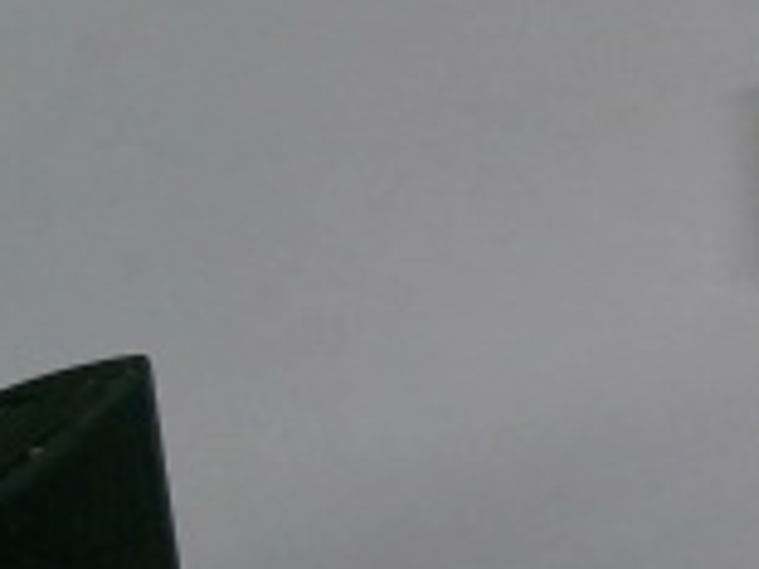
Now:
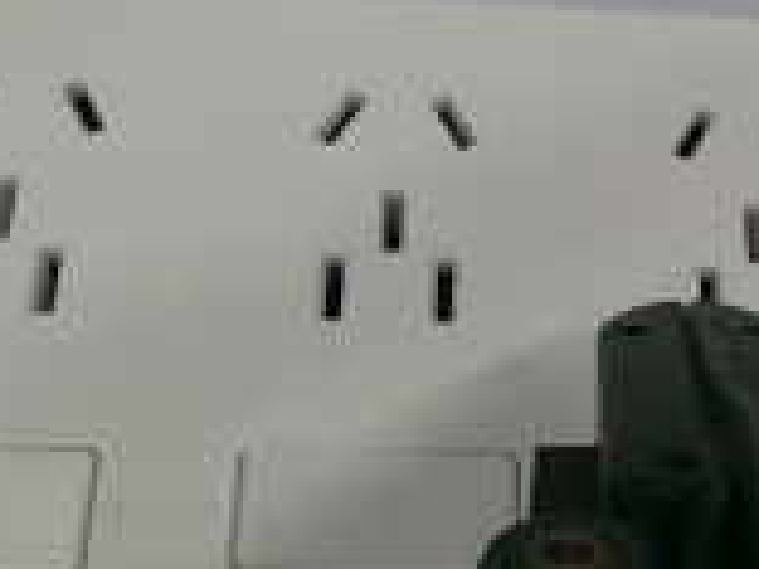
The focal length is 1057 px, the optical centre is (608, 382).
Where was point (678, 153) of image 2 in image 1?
out of view
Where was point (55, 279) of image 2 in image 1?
out of view
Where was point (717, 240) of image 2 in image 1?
out of view
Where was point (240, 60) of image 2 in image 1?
out of view
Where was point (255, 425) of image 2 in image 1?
out of view
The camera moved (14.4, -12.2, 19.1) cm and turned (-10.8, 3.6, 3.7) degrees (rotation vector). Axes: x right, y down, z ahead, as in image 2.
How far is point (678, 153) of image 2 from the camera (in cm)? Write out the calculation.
Same point in image 1: out of view, so can't triangulate
Depth by eye ≈ 13.1 cm
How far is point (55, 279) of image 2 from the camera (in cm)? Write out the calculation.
Same point in image 1: out of view, so can't triangulate
Depth by eye ≈ 11.7 cm
